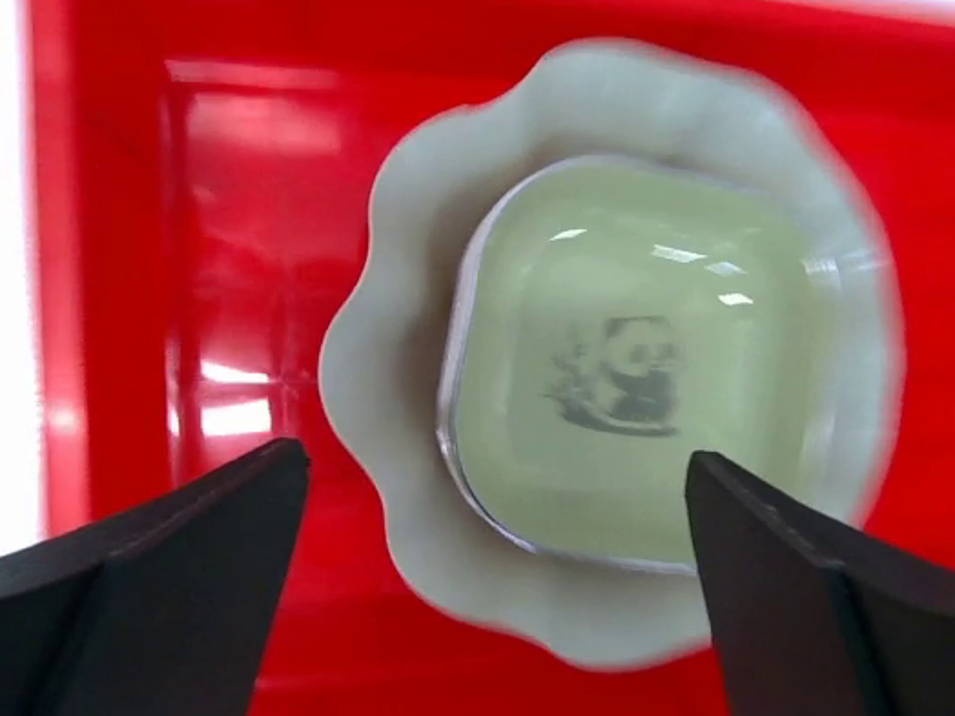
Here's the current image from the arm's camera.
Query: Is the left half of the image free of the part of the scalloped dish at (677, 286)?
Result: yes
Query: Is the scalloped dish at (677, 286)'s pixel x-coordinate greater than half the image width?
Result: yes
